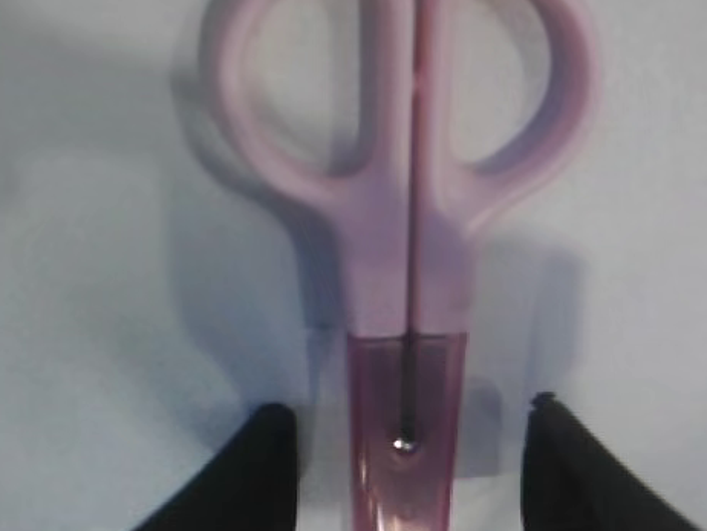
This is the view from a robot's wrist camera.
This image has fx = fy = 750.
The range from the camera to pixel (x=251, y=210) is 11 cm.
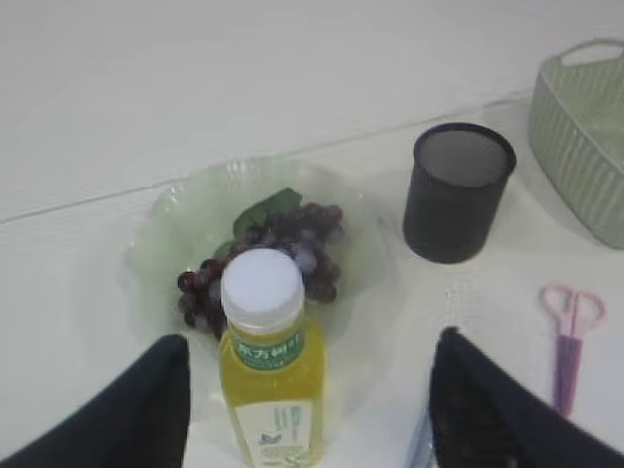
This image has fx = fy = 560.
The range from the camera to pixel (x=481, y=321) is 49 cm.
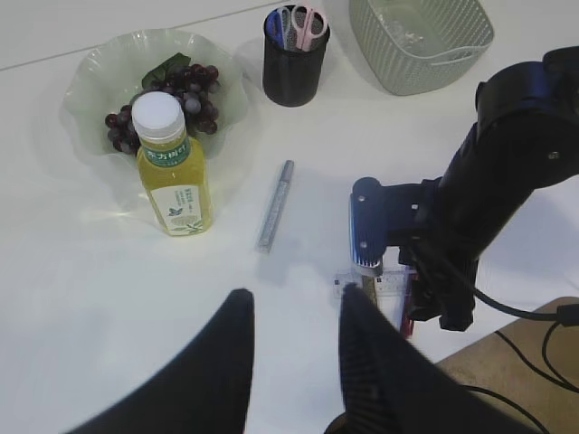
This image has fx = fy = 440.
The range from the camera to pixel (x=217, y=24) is 68 cm.
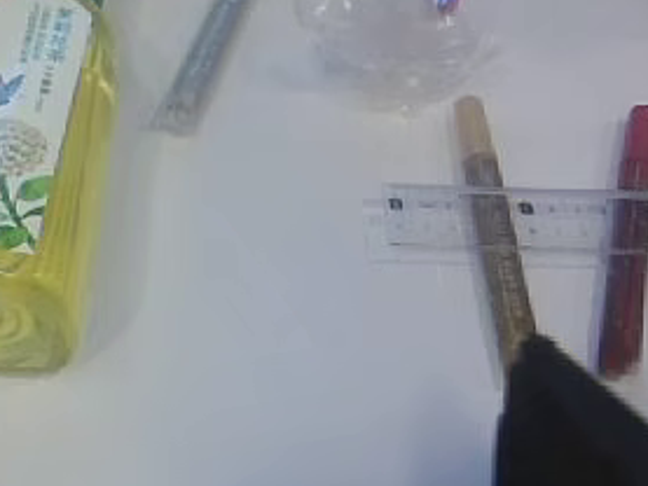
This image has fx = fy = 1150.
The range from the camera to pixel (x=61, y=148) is 37 cm.
